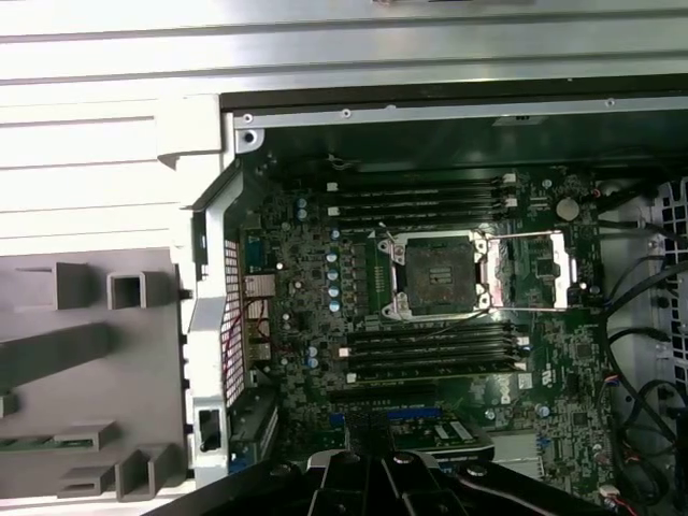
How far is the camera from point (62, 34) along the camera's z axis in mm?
383

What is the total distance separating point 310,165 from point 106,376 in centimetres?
25.5

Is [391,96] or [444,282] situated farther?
[444,282]

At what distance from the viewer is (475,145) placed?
0.290 m

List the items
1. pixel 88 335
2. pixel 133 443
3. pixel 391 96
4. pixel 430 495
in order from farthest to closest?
pixel 133 443 > pixel 88 335 > pixel 391 96 > pixel 430 495

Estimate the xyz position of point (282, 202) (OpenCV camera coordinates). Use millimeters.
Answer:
(-51, -51, 363)

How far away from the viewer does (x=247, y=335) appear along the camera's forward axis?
33.6cm

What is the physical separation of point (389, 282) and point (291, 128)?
17.9 centimetres

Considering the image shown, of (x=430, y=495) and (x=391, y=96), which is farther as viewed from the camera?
(x=391, y=96)

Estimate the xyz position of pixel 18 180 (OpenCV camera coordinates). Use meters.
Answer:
(-0.290, -0.074, 0.379)

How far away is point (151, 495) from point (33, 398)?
0.140 m

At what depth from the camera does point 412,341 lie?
36.1cm

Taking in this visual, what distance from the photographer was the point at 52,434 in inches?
14.37

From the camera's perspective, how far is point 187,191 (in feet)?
0.707

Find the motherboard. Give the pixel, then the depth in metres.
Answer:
(324, 324), 0.360 metres

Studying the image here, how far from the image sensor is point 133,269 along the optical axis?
14.71 inches

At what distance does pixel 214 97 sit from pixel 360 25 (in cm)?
23.8

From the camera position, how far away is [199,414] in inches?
8.24
